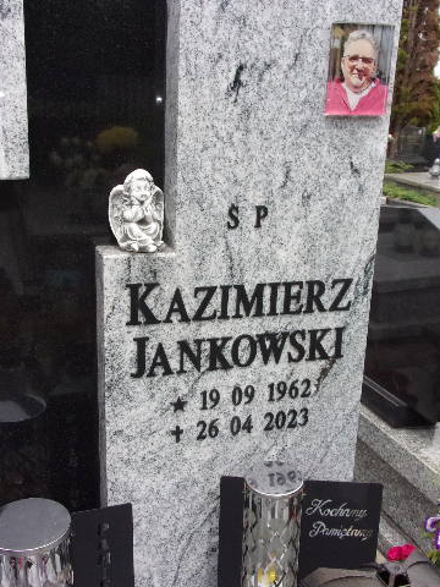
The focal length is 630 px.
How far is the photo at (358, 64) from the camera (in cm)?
83.6
